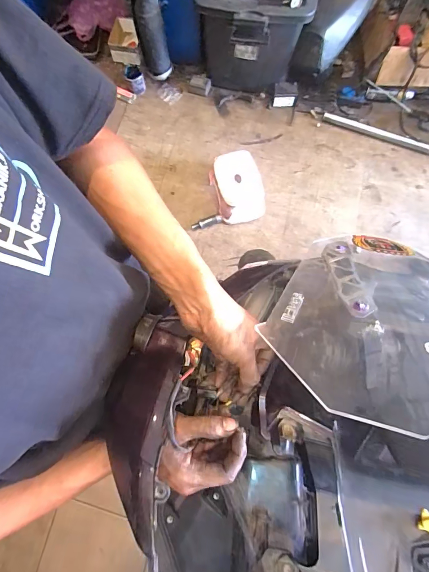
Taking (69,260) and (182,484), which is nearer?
(69,260)

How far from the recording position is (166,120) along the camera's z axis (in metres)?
1.789

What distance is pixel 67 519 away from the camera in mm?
1291

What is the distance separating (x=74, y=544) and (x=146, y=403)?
142.2 cm

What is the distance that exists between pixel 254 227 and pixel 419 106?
1.046 metres

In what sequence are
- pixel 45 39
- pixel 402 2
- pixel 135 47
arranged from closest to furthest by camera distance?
pixel 45 39 < pixel 402 2 < pixel 135 47

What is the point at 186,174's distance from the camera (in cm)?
168.6

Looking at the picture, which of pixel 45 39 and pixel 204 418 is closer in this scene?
pixel 45 39

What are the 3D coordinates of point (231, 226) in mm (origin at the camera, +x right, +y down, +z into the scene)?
(63, -289, 1550)

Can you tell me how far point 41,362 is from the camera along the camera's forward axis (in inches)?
9.92

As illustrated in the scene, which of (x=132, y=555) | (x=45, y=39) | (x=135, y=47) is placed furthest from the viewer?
(x=135, y=47)

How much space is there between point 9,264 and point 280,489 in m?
0.351

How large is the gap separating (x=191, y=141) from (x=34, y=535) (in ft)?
6.276

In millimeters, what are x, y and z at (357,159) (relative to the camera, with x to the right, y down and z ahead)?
(677, -623, 1641)

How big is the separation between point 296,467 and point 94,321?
0.271 meters

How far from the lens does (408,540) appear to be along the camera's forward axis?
0.304 metres

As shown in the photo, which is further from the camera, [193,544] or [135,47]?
[135,47]

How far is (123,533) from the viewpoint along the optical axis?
1.308 m

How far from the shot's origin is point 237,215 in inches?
60.05

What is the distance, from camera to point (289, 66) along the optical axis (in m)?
1.523

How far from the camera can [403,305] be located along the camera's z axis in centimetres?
42.9

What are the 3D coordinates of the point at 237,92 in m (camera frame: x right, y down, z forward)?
(0.105, -1.038, 1.727)

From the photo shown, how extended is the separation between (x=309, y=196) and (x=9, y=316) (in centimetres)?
157.7
